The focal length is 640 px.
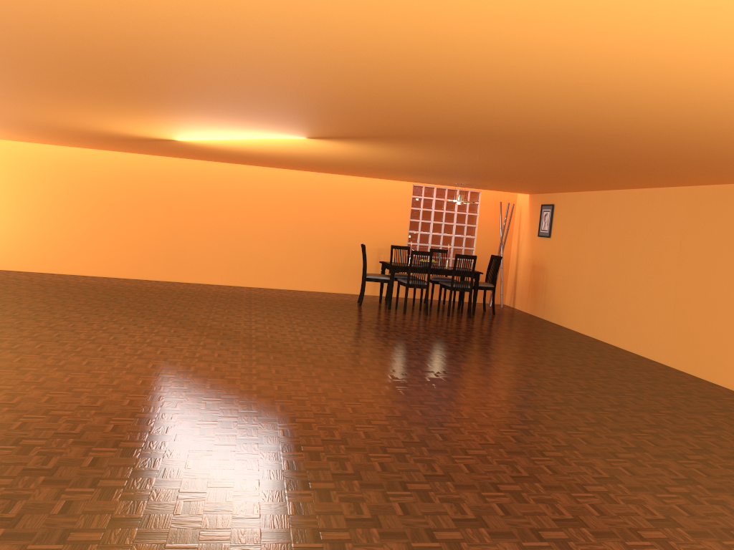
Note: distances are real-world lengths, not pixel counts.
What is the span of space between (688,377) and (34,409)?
5.12m

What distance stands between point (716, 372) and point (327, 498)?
4.29m

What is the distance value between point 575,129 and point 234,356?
2.91m

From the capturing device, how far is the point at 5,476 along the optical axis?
2491 millimetres

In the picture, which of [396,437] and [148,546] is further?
[396,437]

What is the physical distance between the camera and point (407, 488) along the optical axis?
2.73 m

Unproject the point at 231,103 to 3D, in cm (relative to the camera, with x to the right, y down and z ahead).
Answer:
(-77, -98, 361)

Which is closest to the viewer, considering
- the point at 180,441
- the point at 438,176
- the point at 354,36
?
the point at 354,36

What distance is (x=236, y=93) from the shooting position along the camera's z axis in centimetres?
328

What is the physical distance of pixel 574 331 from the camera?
25.6 ft

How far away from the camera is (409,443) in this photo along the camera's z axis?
3.28 meters

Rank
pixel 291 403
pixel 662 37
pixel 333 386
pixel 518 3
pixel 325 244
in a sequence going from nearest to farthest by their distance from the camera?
pixel 518 3 < pixel 662 37 < pixel 291 403 < pixel 333 386 < pixel 325 244

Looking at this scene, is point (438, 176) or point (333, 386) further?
point (438, 176)

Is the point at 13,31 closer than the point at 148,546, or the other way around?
the point at 148,546

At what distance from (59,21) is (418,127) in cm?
215

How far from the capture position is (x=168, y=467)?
8.92 ft

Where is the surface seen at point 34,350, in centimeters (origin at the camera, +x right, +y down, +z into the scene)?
(-234, 53, 448)

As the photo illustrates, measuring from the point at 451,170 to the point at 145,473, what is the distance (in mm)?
4783

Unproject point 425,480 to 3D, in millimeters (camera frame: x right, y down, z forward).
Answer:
(259, 915, 2823)

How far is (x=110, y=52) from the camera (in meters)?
2.61

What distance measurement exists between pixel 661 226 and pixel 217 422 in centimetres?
493

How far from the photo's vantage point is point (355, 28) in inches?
77.5

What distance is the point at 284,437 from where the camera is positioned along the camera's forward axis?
10.5 ft
